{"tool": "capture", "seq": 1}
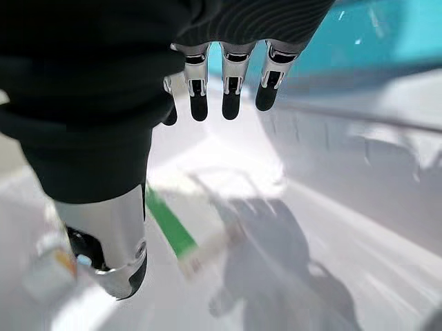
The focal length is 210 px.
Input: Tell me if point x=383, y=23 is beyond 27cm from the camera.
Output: no
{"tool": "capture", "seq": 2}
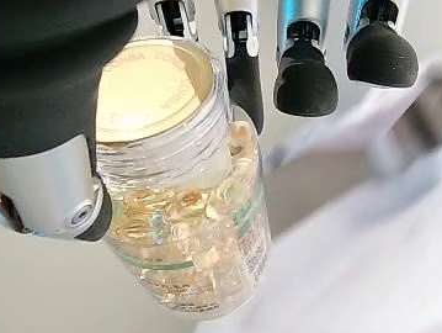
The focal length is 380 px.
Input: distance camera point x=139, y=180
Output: roughly 9.9cm
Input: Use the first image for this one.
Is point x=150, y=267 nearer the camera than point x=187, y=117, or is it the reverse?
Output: point x=150, y=267
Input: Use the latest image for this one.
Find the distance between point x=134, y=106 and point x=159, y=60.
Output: roughly 1.6cm
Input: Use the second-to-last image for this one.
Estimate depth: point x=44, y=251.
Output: roughly 26.8cm
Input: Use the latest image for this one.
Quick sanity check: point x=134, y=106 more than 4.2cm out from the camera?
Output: yes
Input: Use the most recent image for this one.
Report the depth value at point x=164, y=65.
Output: roughly 10.1cm
